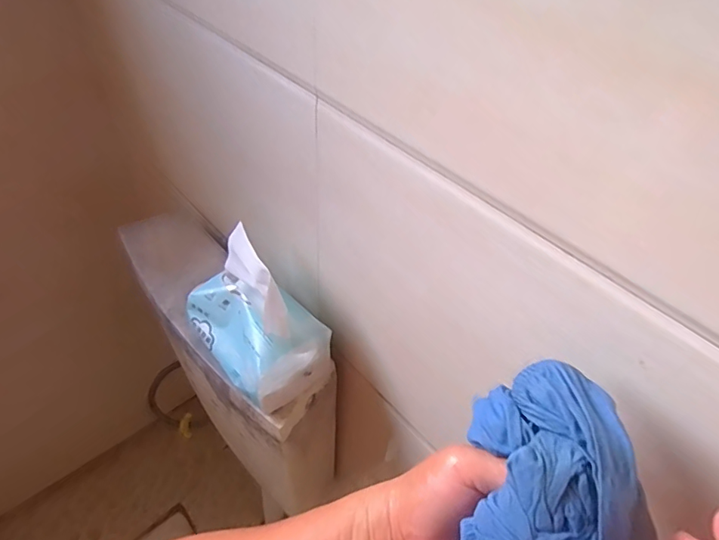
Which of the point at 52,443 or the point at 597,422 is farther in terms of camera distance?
the point at 52,443

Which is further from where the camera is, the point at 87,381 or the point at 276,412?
the point at 87,381

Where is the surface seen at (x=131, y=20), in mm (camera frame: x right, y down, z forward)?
(-327, -355, 719)

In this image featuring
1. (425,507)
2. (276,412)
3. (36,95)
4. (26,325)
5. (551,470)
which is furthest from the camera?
(26,325)

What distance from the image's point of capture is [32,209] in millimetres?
967

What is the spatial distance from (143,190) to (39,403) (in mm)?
612

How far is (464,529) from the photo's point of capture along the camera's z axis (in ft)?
0.80

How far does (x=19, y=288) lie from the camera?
1.05 m

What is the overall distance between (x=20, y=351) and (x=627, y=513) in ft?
4.19

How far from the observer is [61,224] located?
1019 mm

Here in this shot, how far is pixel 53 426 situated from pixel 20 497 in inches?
7.54

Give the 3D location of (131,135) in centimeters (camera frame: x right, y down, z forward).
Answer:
(-42.8, -25.1, 93.6)

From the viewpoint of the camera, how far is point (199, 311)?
0.52 metres

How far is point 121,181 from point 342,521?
3.161 feet

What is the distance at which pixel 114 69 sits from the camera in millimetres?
827

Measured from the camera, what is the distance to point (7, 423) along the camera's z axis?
3.813 feet

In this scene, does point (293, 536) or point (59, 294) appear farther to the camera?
point (59, 294)

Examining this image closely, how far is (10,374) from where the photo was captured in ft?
3.68

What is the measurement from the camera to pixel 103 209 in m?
1.06

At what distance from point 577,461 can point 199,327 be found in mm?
400

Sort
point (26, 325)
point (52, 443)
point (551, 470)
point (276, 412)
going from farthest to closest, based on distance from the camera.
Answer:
point (52, 443)
point (26, 325)
point (276, 412)
point (551, 470)

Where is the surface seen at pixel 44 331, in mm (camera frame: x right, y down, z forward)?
(-733, 145, 1136)

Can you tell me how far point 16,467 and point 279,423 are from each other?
3.649ft
